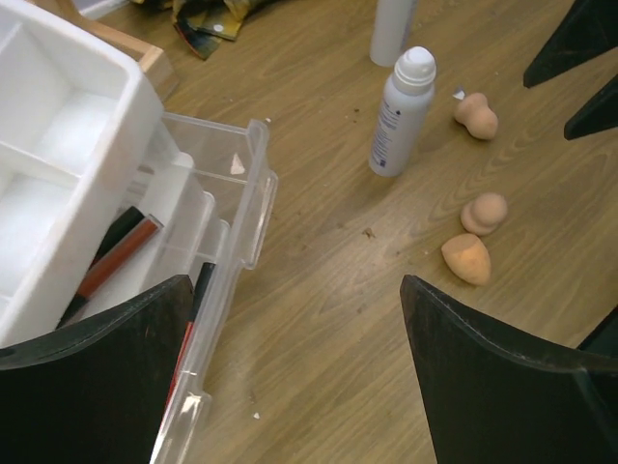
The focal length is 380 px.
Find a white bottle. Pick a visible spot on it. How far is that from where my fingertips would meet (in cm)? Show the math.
Where the fingertips would meet: pixel (295, 284), depth: about 14.9 cm
White bottle: pixel (408, 89), depth: about 31.1 cm
Forward = object depth - fingertip depth = 31.1 - 14.9 = 16.2 cm
Right of the fingertips: about 8.7 cm
Down from the fingertips: about -14.0 cm
Total distance = sqrt(forward^2 + right^2 + down^2) = sqrt(16.2^2 + 8.7^2 + (-14.0)^2) = 23.1 cm
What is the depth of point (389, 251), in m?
0.40
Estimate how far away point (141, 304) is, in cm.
10.9
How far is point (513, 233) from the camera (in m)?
0.41
